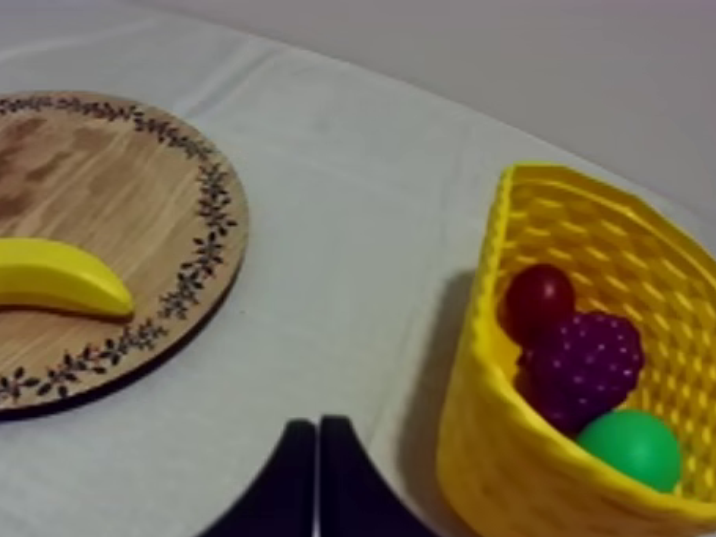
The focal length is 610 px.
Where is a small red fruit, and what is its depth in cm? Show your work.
Position in the image: (538, 299)
Opposite edges: (514, 275), (552, 324)
Span in the image = √((552 − 514)² + (324 − 275)²) = 62 px
Physical span ≈ 3.8 cm
Distance = focal length × physical span ÷ span in the image = 610 × 3.8 ÷ 62 = 37.4 cm
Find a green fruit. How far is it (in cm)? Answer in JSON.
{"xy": [634, 444], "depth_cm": 27.2}
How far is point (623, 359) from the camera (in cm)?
32.5
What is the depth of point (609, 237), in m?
0.366
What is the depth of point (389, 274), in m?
0.401
